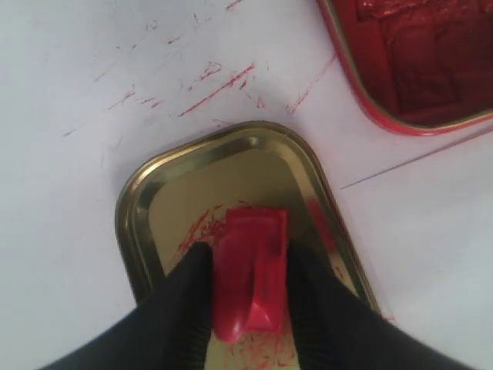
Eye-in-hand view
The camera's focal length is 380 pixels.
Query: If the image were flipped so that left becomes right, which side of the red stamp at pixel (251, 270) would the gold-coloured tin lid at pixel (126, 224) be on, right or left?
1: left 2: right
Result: 2: right
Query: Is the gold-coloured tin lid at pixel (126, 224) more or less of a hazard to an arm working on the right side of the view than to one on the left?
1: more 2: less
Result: 2: less
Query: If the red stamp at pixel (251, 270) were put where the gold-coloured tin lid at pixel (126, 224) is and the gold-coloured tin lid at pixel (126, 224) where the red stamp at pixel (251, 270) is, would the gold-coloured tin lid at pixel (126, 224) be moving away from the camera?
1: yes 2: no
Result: 2: no
